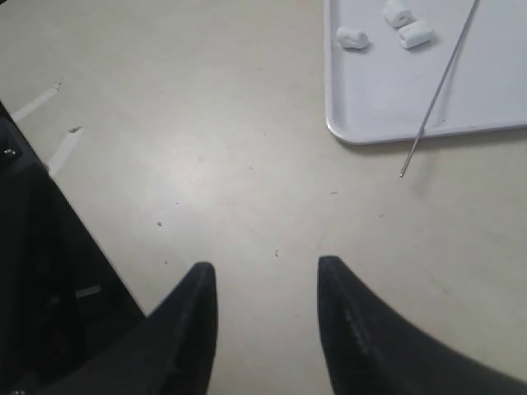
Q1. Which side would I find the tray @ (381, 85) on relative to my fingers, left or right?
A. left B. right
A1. B. right

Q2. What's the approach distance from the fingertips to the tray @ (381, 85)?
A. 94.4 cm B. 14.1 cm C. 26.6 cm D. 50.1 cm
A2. C. 26.6 cm

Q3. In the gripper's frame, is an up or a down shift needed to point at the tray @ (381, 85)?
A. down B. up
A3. B. up

